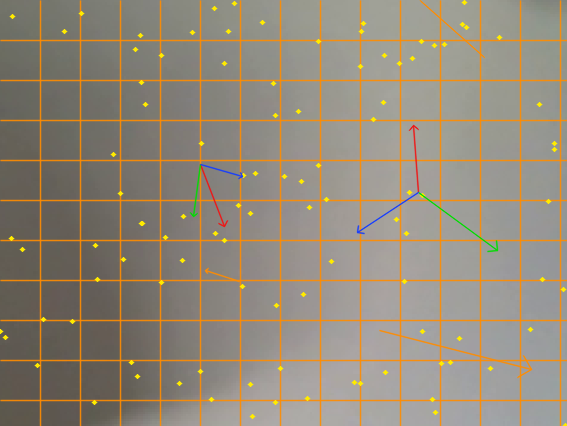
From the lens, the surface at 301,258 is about 5 inches away.
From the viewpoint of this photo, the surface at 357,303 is 5 inches away.
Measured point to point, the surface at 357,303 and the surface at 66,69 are 3 inches apart.
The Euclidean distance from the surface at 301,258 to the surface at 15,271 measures 2 inches.
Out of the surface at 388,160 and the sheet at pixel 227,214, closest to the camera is the sheet at pixel 227,214.
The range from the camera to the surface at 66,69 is 3 inches.
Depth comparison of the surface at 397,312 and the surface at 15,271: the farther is the surface at 397,312.
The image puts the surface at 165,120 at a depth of 4 inches.
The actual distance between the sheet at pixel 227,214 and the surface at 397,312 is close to 2 inches.
